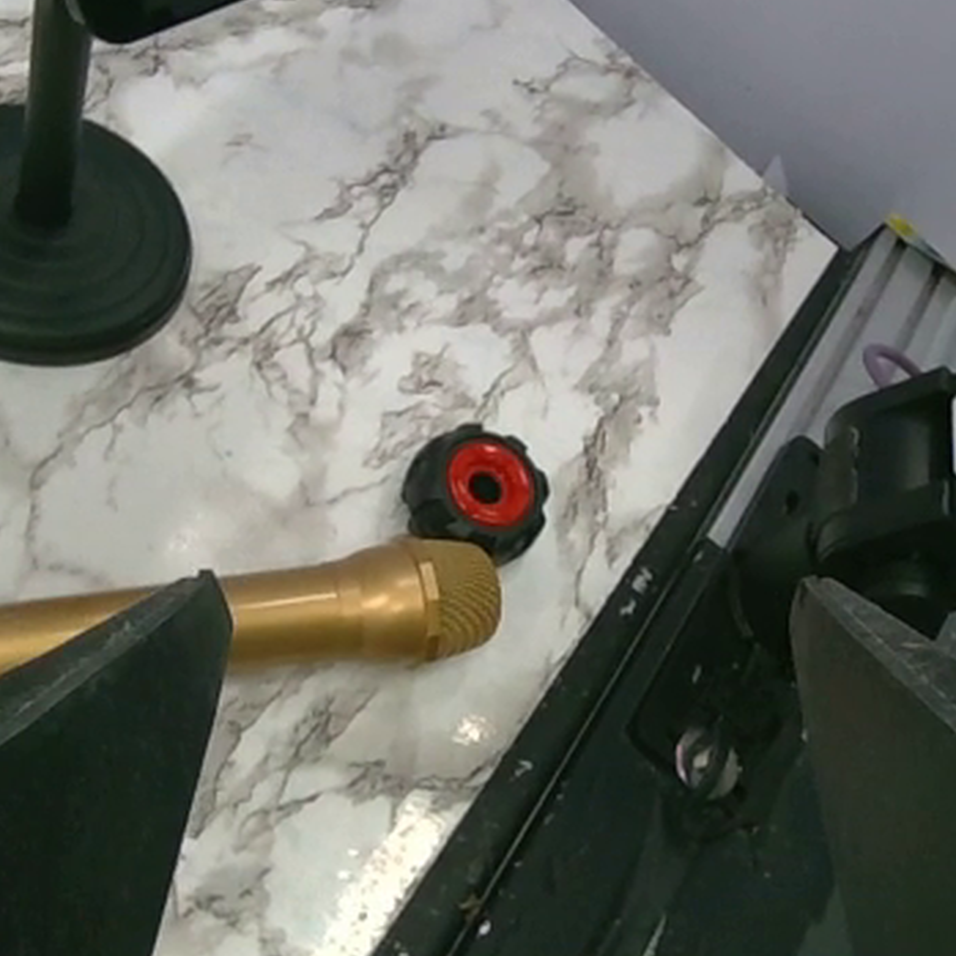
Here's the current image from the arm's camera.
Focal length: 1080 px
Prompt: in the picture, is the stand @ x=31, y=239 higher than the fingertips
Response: Yes.

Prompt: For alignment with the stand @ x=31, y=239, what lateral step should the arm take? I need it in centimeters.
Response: 18.7 cm left.

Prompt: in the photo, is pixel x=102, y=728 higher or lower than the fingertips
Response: Lower.

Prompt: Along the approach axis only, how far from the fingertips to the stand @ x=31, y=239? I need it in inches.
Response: 9.4 in.

